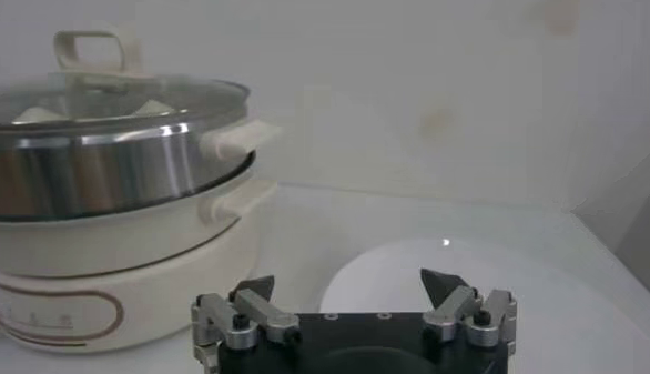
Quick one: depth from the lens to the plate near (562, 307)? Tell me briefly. Estimated at 400 millimetres.
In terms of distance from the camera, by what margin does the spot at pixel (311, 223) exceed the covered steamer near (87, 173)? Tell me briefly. Around 318 millimetres deeper.
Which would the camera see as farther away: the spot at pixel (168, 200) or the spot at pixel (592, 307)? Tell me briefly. The spot at pixel (592, 307), it's more distant.
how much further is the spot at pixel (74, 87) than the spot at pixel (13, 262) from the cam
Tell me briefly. Approximately 94 millimetres.
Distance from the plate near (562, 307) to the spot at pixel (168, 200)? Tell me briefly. Roughly 429 millimetres in a straight line.
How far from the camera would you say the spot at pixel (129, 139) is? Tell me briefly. Roughly 278 millimetres from the viewpoint.
